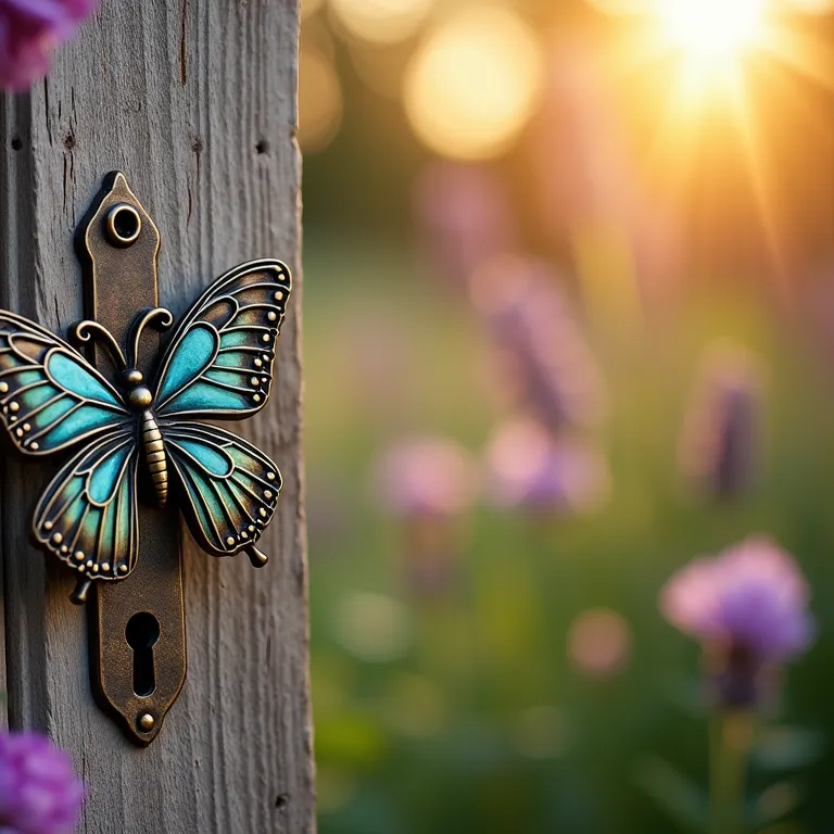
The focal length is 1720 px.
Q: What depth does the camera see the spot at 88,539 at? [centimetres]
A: 47.6
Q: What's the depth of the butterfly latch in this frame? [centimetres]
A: 48.7
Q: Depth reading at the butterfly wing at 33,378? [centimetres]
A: 46.5
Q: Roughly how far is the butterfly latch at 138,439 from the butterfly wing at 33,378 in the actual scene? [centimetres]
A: 3.9
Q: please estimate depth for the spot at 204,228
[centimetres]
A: 52.2
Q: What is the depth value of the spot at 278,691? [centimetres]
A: 53.9
